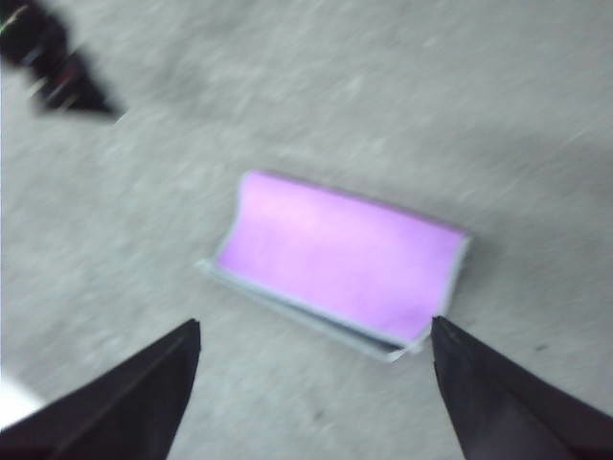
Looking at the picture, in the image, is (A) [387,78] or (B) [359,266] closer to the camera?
(B) [359,266]

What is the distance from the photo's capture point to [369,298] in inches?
15.29

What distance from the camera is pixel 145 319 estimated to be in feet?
1.536

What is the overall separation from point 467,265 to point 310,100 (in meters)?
0.250

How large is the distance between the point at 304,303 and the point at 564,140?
0.272 m

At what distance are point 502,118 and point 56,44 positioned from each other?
1.371 ft

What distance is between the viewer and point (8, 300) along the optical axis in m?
0.549

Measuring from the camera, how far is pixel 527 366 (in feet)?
1.100

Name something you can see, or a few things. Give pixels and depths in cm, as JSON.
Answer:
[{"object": "cloth", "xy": [340, 260], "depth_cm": 40.8}]

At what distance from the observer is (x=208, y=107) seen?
0.538m

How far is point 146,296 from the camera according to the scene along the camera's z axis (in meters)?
0.478

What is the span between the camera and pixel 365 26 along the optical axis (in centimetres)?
49.5

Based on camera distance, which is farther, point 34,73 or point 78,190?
point 78,190

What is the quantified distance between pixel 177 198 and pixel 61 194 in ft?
0.621

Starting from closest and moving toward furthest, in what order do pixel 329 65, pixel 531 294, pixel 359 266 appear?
1. pixel 531 294
2. pixel 359 266
3. pixel 329 65

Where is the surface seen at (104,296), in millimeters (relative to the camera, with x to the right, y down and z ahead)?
(-240, 78, 498)

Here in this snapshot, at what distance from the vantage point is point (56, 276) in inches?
20.99

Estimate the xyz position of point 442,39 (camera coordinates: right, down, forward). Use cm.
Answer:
(13.3, -19.7, 45.4)
